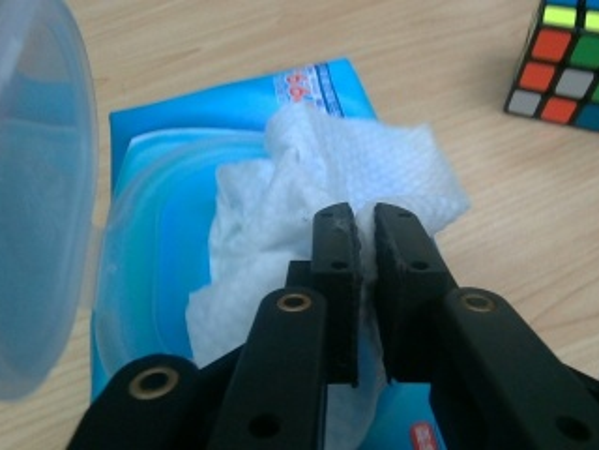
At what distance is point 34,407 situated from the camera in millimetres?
186

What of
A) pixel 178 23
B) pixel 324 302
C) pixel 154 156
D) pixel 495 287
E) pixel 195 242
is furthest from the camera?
pixel 178 23

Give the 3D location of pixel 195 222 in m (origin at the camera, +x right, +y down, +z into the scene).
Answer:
(-0.035, -0.001, 0.139)

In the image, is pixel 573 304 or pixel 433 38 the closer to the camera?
pixel 573 304

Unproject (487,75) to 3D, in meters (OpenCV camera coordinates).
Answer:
(0.123, -0.097, 0.258)

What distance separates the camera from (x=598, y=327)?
0.17 meters

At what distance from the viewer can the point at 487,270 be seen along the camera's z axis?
0.19m

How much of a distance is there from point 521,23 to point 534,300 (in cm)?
21.5

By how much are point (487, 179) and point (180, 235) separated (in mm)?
163

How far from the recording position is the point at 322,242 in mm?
89

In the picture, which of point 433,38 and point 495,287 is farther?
point 433,38

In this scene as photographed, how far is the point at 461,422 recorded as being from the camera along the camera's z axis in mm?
64

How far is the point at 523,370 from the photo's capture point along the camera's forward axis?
5.3cm

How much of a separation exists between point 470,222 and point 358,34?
0.579ft

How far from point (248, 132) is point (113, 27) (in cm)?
26.8

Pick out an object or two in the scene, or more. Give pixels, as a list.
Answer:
- crinkled white wipe (330, 188)

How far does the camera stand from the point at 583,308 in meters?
0.17

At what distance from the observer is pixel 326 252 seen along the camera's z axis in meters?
0.08
